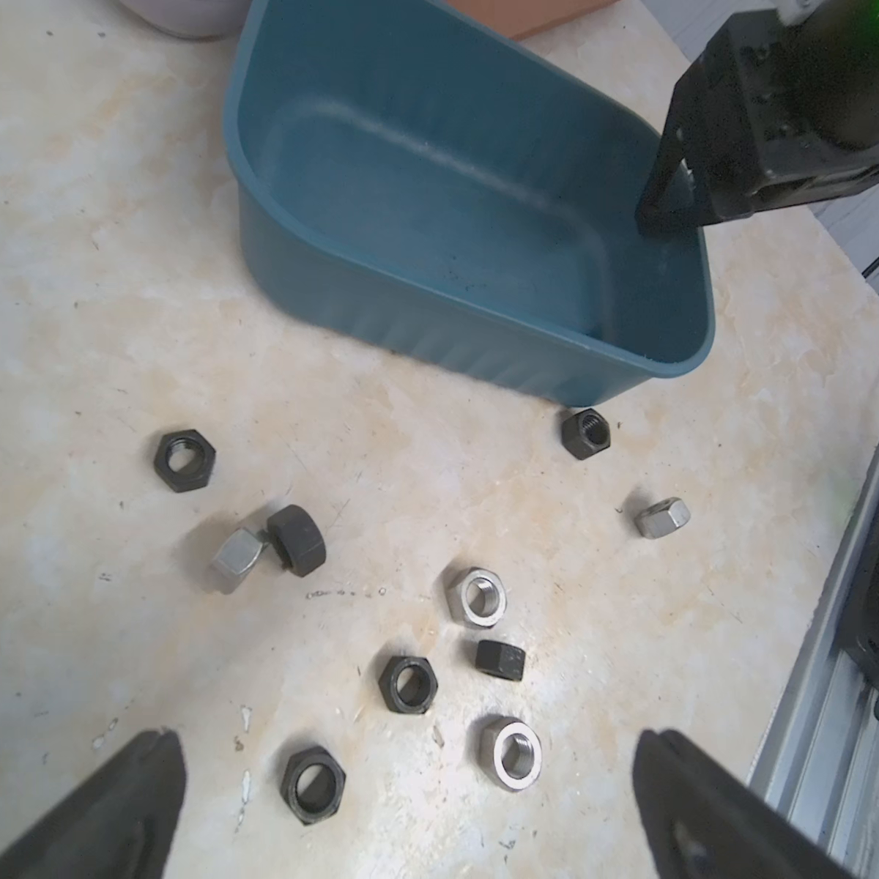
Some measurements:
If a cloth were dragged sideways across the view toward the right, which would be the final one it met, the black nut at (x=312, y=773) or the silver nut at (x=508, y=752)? The silver nut
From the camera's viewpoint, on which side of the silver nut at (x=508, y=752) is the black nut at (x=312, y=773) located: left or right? Left
